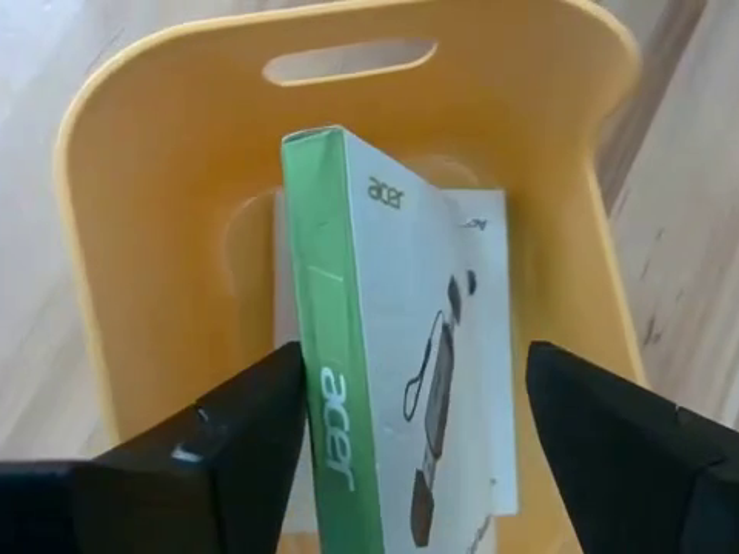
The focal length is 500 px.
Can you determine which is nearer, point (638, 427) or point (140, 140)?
point (638, 427)

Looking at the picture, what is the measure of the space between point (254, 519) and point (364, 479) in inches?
0.87

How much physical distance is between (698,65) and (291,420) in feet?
0.79

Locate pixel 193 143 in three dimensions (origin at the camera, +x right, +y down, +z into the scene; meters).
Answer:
(-0.052, -0.040, 0.150)

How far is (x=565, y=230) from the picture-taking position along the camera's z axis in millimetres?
166

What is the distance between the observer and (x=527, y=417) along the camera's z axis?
0.625 feet

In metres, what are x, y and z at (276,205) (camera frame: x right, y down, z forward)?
(-0.035, -0.027, 0.188)

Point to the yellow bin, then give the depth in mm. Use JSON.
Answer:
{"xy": [167, 185], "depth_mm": 152}

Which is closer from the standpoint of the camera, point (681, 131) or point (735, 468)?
point (735, 468)

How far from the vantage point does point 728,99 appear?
22.0cm

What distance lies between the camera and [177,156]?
0.489 ft

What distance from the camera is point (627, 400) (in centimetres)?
7.4

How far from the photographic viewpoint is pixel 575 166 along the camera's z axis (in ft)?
0.51

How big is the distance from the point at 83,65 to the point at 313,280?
16.4 cm

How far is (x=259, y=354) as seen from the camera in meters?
0.18

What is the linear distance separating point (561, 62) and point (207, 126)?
10.3cm

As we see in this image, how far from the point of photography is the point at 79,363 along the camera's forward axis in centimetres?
18.2

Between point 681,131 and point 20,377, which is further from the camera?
point 681,131
